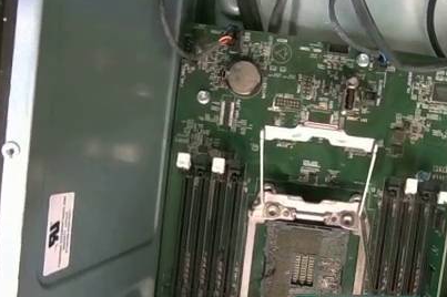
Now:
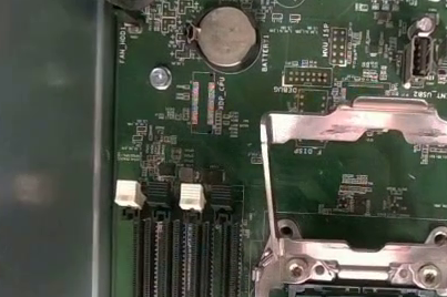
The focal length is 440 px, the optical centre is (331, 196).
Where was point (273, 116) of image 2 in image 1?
[266, 126]
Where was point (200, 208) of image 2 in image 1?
[222, 172]
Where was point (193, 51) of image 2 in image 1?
[223, 83]
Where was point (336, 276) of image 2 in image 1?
[295, 217]
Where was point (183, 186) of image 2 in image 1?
[215, 159]
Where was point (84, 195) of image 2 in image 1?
[157, 160]
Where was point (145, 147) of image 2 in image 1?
[191, 135]
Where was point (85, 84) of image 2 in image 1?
[164, 98]
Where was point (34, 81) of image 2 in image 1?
[147, 98]
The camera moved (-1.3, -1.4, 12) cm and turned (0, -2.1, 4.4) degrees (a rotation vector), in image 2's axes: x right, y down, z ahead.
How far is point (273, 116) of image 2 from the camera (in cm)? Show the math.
In image 1: (266, 126)
Lens distortion: small
Corrected for the turn = (266, 126) rotated by (0, 2.1, -4.4) degrees = (277, 131)
Parallax in y = 131 - 116 = 15 px
Pixels from centre = 131 - 196 = -65 px
Depth = (focal length * move down - pixels from centre * move ahead) / parallax = (440 * (-1.4) - (-65) * 12) / 15 = (-616 - (-780)) / 15 = 164 / 15 = 10.9 cm
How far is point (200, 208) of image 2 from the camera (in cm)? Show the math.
In image 1: (222, 172)
Lens distortion: small
Corrected for the turn = (222, 172) rotated by (0, 2.1, -4.4) degrees = (237, 180)
Parallax in x = 237 - 200 = 37 px
Pixels from centre = 237 - 331 = -94 px
Depth = (focal length * move right - pixels from centre * move ahead) / parallax = (440 * (-1.3) - (-94) * 12) / 37 = (-572 - (-1128)) / 37 = 556 / 37 = 15.0 cm
